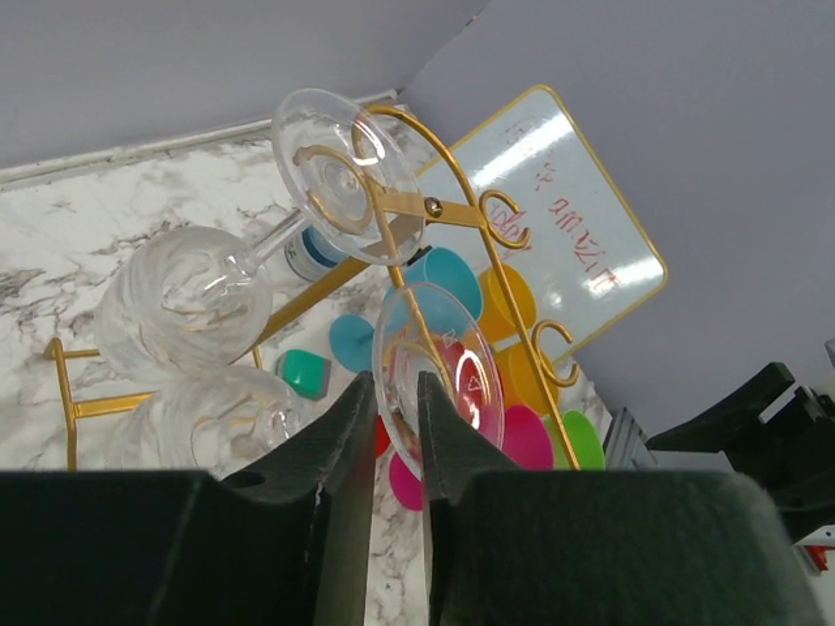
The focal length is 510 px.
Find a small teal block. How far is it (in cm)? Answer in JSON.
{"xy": [305, 371], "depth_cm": 52.3}
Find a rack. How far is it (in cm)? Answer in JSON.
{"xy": [384, 201], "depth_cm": 19.3}
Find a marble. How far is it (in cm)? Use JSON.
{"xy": [73, 224], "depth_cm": 44.2}
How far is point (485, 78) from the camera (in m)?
0.869
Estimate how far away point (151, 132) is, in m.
0.522
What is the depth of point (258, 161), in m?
0.619
